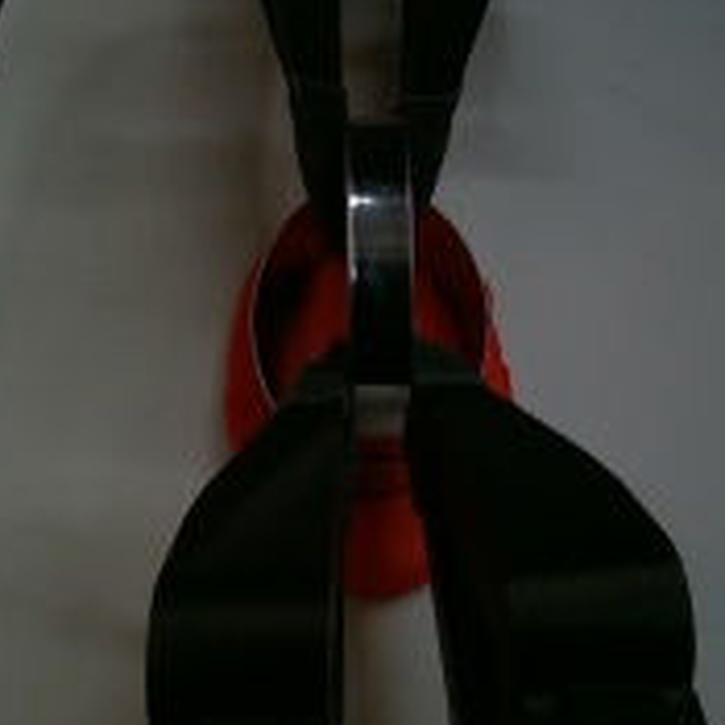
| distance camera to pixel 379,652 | 15.2 cm |
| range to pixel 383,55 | 19.1 cm |
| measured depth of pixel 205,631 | 7.1 cm |
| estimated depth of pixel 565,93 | 18.6 cm |
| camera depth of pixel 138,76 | 18.6 cm |
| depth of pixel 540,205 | 17.6 cm |
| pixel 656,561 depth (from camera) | 7.5 cm |
